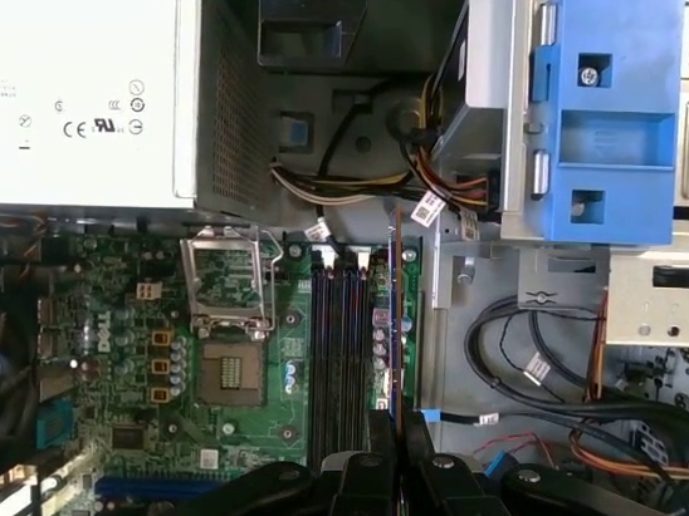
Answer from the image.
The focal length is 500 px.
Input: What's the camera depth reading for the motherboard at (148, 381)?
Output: ~323 millimetres
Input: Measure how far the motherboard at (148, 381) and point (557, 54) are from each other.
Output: ~294 millimetres
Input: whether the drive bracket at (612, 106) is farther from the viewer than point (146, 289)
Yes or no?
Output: no
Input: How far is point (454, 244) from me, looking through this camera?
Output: ~303 millimetres
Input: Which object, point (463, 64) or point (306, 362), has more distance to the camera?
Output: point (306, 362)
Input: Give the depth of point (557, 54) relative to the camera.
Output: ~157 millimetres
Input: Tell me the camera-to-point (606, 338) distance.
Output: ~165 millimetres
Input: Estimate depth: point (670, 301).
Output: ~164 millimetres
